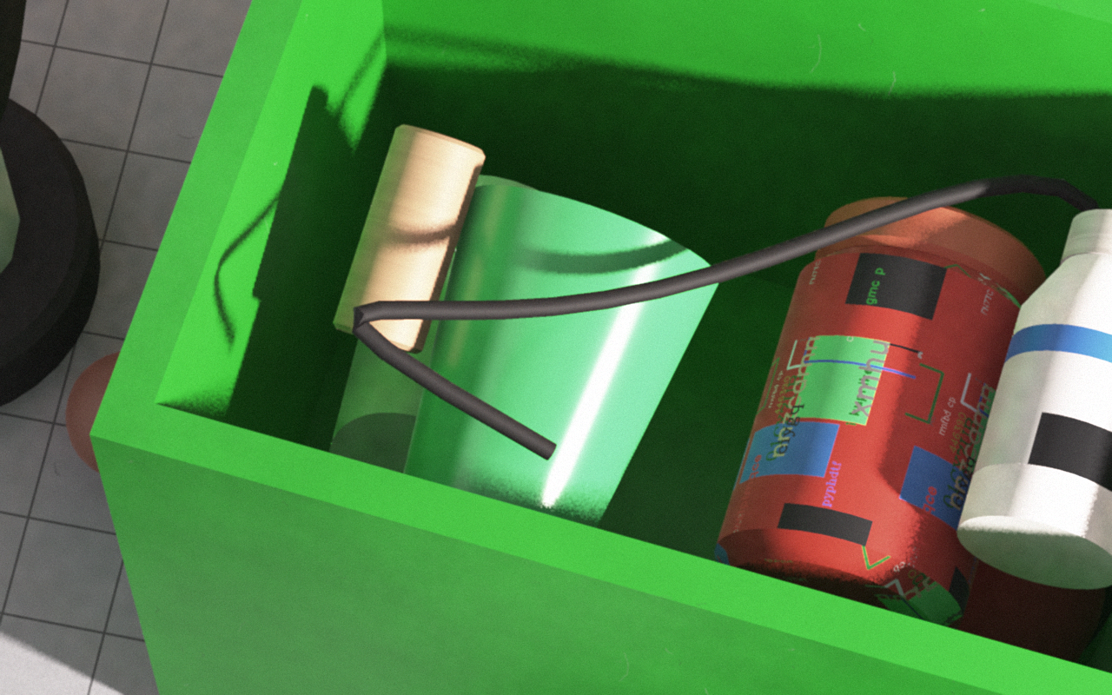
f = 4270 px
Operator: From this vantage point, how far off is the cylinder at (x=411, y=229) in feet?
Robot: 3.7
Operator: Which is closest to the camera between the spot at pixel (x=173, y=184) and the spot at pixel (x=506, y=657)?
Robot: spot at pixel (x=506, y=657)
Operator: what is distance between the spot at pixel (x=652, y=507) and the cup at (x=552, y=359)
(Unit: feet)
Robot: 0.6
